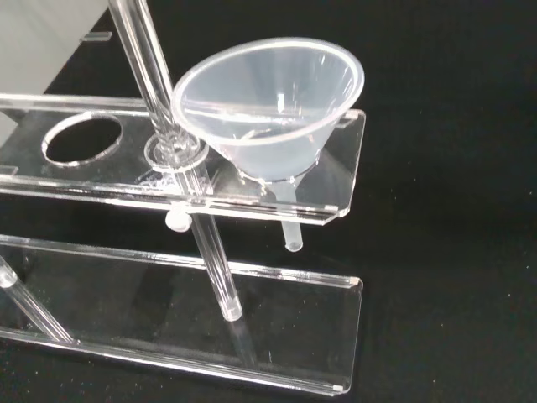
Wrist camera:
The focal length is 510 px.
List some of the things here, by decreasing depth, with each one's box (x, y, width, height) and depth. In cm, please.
1. clear acrylic funnel stand: [0, 0, 365, 395], 40.6 cm
2. translucent plastic funnel: [172, 38, 192, 143], 26.1 cm

